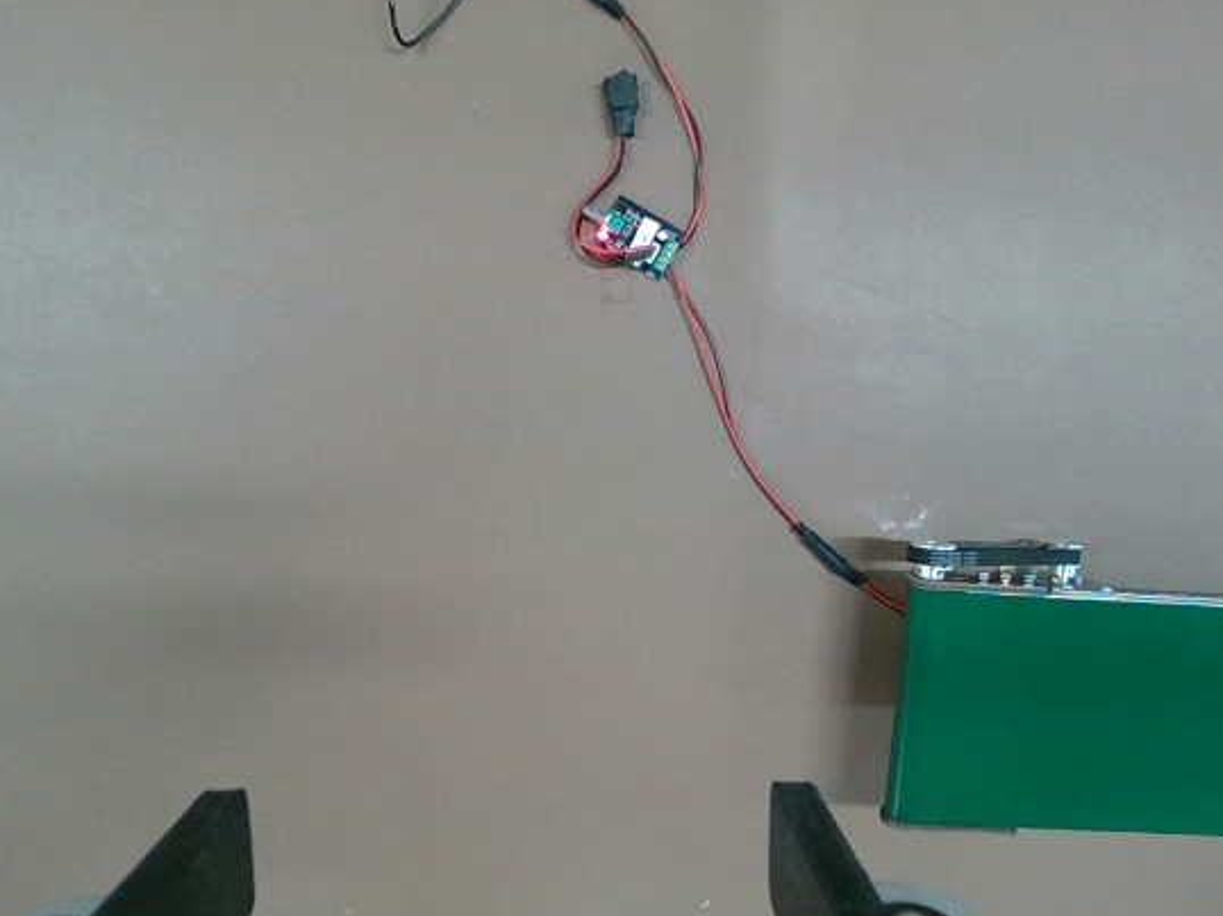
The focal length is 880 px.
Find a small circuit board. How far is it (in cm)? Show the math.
Position in the image: (633, 230)
Endpoints: (605, 218), (672, 258)
Span in the image = sqrt((672 - 605)**2 + (258 - 218)**2) = 78 px
Real span ~ 4.9 cm
Depth = focal length * real span / span in the image = 880 * 4.9 / 78 = 55.3 cm
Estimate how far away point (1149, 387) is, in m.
0.588
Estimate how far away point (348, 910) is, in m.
0.617
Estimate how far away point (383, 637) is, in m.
0.596
